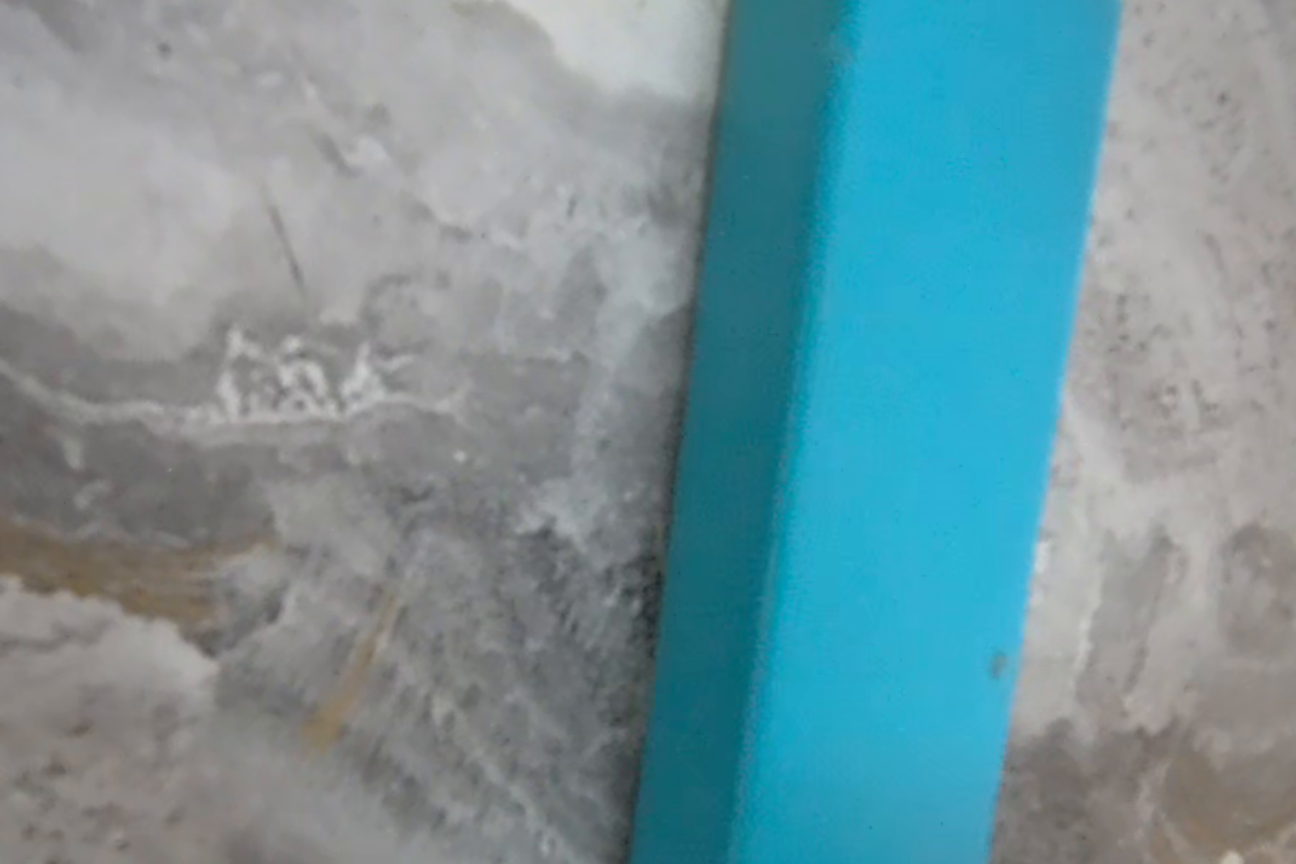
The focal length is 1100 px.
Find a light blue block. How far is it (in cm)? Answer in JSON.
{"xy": [917, 40], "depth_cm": 7.9}
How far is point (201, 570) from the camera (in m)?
0.077
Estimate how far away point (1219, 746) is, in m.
0.137
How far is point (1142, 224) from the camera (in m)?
0.116
